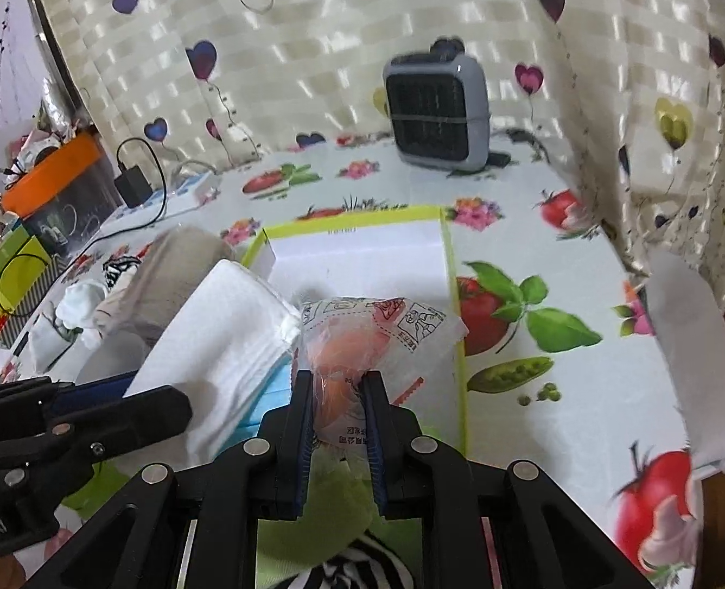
Subtracting the depth of the fruit-print tablecloth at (542, 379) from that of the grey heater at (437, 113) gives 5.4 inches.
Of the folded white towel at (222, 336) and the lime-edged box at (381, 258), the one nearer the lens is the folded white towel.
From where the picture was taken, the crinkly plastic packet at (374, 325) is about 4.8 inches away.
The estimated depth of the heart-patterned curtain at (336, 43) from the camera is 14.5 inches.
From where the picture was taken, point (470, 318) is about 8.1 inches away.
From where the picture was taken, point (292, 239) is about 10.8 inches away.
